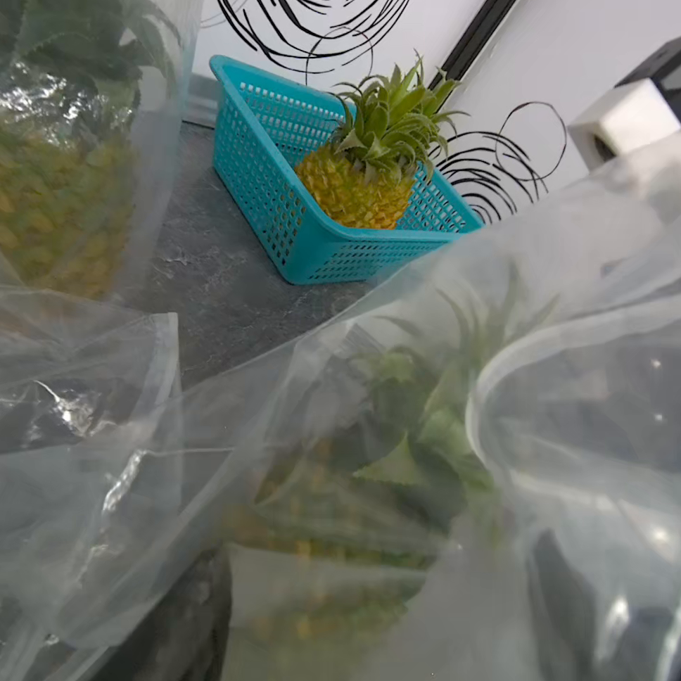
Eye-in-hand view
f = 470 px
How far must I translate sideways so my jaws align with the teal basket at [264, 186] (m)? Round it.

It comes to 0.11 m to the left.

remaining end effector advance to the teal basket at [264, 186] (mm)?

Around 416 mm to go.

